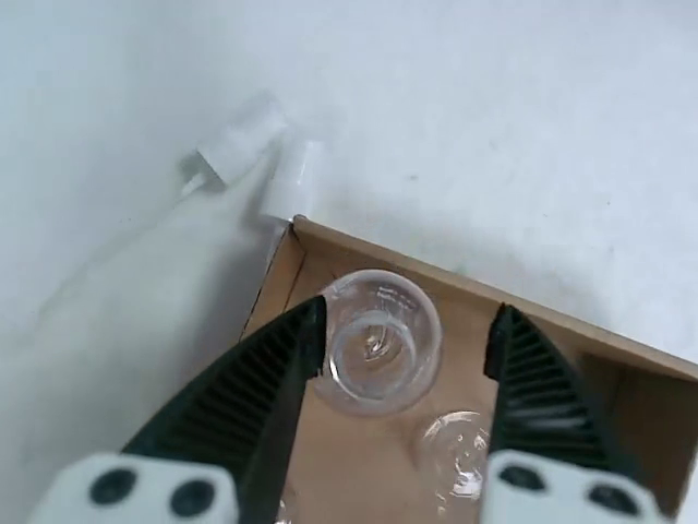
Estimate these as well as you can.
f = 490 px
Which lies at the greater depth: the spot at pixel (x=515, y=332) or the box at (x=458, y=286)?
the box at (x=458, y=286)
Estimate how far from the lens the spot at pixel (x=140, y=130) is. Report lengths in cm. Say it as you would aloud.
twenty-five centimetres
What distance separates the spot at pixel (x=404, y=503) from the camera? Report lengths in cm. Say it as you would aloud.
twenty-two centimetres
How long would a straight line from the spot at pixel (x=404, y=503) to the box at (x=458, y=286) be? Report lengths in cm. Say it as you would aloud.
eleven centimetres
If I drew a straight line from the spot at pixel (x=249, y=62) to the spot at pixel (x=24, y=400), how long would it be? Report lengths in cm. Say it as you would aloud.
twenty centimetres
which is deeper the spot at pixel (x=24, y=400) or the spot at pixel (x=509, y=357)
the spot at pixel (x=24, y=400)
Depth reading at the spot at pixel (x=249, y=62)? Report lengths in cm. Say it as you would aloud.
twenty-six centimetres
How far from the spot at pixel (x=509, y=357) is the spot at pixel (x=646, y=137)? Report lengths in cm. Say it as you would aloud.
twenty centimetres
